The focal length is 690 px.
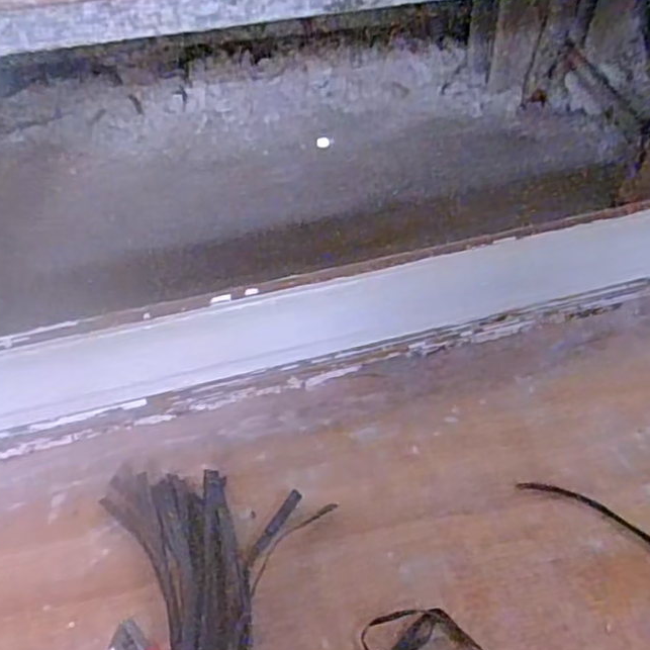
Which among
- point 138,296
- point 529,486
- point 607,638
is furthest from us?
point 138,296

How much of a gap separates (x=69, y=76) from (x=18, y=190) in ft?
1.83

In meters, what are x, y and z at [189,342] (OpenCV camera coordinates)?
(-0.132, 0.018, 0.663)

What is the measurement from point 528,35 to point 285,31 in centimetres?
88.1

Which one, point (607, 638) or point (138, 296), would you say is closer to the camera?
point (607, 638)

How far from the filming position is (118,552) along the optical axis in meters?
0.57

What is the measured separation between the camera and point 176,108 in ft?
8.16

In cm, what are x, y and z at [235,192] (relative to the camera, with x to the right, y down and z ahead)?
(-30.3, -43.5, 232.2)

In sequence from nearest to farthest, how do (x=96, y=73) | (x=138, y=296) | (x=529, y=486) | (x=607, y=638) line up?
1. (x=607, y=638)
2. (x=529, y=486)
3. (x=138, y=296)
4. (x=96, y=73)

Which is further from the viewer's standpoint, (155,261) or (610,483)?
(155,261)

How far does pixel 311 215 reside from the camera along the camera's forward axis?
222.5cm

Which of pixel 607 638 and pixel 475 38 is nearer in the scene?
pixel 607 638

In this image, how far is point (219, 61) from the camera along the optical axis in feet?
8.51

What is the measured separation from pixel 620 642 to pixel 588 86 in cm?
247.6

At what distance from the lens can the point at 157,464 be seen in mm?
634

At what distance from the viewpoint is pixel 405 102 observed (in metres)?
2.78

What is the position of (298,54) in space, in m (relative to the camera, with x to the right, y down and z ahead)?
(-0.104, -1.012, 2.685)

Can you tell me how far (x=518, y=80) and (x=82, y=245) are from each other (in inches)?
67.87

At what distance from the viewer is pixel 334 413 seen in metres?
0.69

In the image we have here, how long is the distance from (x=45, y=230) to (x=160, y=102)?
0.67 m

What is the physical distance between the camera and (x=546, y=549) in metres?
0.59

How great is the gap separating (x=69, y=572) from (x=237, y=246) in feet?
5.56

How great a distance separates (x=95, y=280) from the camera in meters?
2.07
